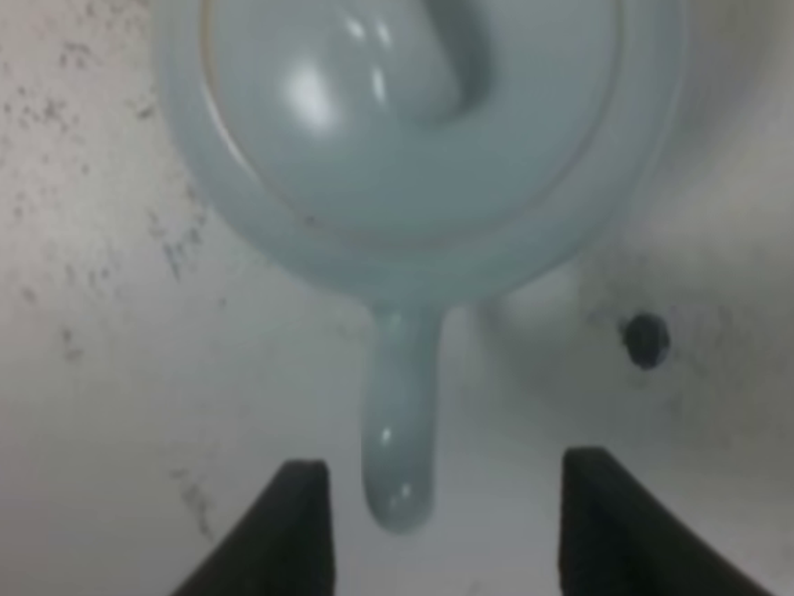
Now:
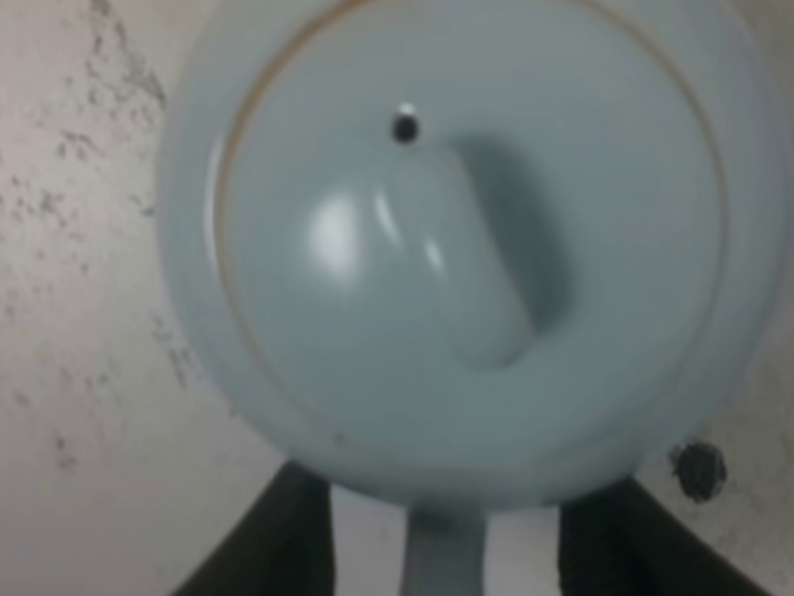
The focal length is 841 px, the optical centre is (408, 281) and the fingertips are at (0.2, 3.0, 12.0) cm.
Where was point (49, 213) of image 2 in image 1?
[52, 119]
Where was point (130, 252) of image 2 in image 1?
[127, 153]
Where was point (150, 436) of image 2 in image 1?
[148, 326]
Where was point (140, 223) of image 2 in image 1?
[136, 126]
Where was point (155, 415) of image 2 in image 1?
[153, 306]
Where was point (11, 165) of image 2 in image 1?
[18, 75]
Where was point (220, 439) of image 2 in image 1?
[212, 326]
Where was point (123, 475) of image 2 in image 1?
[125, 363]
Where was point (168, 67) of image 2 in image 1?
out of view
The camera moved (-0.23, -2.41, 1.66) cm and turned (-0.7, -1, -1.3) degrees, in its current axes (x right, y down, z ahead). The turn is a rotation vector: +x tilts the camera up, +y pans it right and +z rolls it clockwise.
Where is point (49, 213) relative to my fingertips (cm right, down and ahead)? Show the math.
In image 1: (52, 119)
Lens distortion: small
Without the rotation = (52, 119) rotated by (0.7, 1, 1.3) degrees = (72, 102)
Disparity in y = 102 - 213 = -111 px
Pixels from centre = 102 - 281 = -179 px
Depth = (focal length · move down - pixels from centre · move ahead) / disparity = (841 · (-2.41) - (-179) · 1.66) / (-111) = (-2026.81 - (-297.14)) / (-111) = -1729.67 / (-111) = 15.6 cm
Right of the camera = (x - centre x) · depth / focal length = (49 - 408) · 15.6 / 841 = -6.7 cm
Down from the camera = (y - centre y) · depth / focal length = (213 - 281) · 15.6 / 841 = -1.3 cm
From the fingertips = (right, down, depth) - fingertips = (-6.7, -1.3, 15.6) - (0.2, 3.0, 12.0) = (-6.9, -4.3, 3.6) cm
Is that point where the fingertips would close? no
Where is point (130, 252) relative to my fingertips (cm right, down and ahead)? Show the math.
In image 1: (127, 153)
Lens distortion: small
Without the rotation = (127, 153) rotated by (0.7, 1, 1.3) degrees = (146, 137)
Disparity in y = 137 - 252 = -115 px
Pixels from centre = 137 - 281 = -144 px
Depth = (focal length · move down - pixels from centre · move ahead) / disparity = (841 · (-2.41) - (-144) · 1.66) / (-115) = (-2026.81 - (-239.04)) / (-115) = -1787.77 / (-115) = 15.5 cm
Right of the camera = (x - centre x) · depth / focal length = (130 - 408) · 15.5 / 841 = -5.1 cm
Down from the camera = (y - centre y) · depth / focal length = (252 - 281) · 15.5 / 841 = -0.5 cm
From the fingertips = (right, down, depth) - fingertips = (-5.1, -0.5, 15.5) - (0.2, 3.0, 12.0) = (-5.3, -3.5, 3.5) cm
Is that point where the fingertips would close? no
